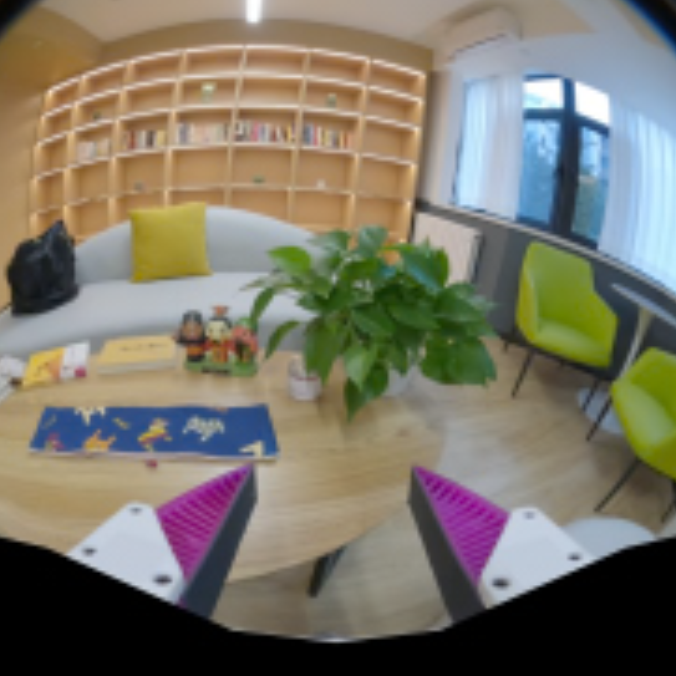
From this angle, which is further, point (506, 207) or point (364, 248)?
point (506, 207)

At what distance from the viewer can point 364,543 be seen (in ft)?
2.600

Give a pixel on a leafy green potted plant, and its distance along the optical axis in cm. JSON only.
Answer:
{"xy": [375, 315], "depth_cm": 48.6}

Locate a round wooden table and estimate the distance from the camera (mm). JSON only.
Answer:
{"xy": [274, 483], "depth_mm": 452}

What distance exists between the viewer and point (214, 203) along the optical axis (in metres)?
2.682

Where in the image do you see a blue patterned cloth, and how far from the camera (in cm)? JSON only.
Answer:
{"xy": [151, 431], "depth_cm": 48.9}

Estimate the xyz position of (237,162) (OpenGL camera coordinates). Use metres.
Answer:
(-0.908, 1.596, -2.554)

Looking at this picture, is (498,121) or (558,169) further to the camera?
(498,121)

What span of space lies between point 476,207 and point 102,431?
10.497 ft

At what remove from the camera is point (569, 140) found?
69.41 inches

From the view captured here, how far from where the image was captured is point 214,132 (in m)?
2.362

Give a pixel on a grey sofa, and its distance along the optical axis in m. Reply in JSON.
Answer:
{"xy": [143, 285], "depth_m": 1.289}

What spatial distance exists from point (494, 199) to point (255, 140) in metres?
2.196

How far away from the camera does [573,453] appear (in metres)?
1.191

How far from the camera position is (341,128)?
2.674 m

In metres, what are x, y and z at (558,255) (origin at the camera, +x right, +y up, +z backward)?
(1.445, 0.549, -1.736)

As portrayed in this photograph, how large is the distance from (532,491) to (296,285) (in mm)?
1158

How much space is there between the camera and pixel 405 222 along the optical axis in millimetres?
3151

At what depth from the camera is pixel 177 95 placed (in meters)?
1.948

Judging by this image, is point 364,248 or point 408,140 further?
point 408,140

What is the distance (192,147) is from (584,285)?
3221 mm
